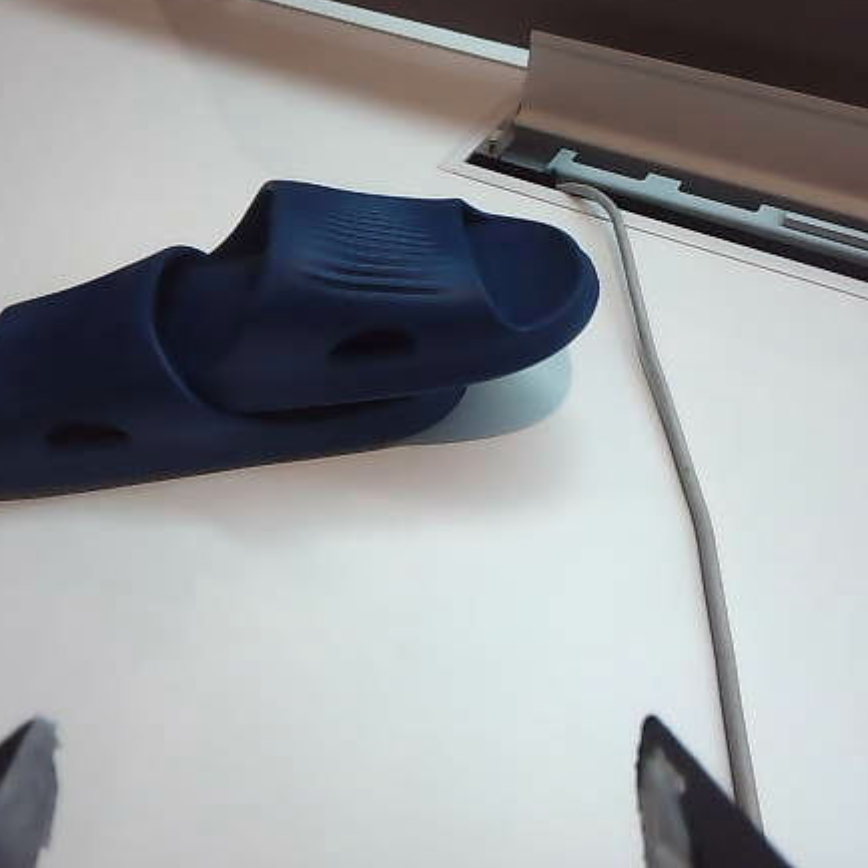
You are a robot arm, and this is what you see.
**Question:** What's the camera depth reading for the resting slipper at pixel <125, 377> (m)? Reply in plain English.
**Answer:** The estimated depth of the resting slipper at pixel <125, 377> from the camera is 0.400 m.

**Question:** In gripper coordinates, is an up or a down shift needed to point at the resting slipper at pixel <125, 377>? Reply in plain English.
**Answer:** To aim directly at the resting slipper at pixel <125, 377>, the end effector must shift, in its own frame, down.

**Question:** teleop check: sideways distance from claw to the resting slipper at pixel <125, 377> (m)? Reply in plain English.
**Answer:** The off-center distance of the resting slipper at pixel <125, 377> from the gripper centerline is 0.131 m left.

